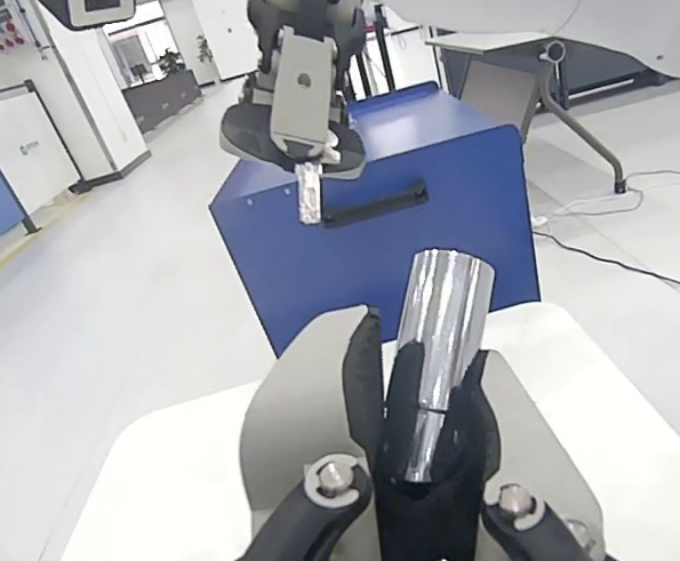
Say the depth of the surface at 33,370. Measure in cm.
About 259.0 centimeters.

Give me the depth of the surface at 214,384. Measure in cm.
It's 200.7 centimeters away.

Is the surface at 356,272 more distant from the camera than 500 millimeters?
yep

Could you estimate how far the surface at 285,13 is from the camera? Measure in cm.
Roughly 24.6 centimeters.

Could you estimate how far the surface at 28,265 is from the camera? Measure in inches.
The depth is 168.9 inches.

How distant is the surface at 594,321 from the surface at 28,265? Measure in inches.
About 157.6 inches.

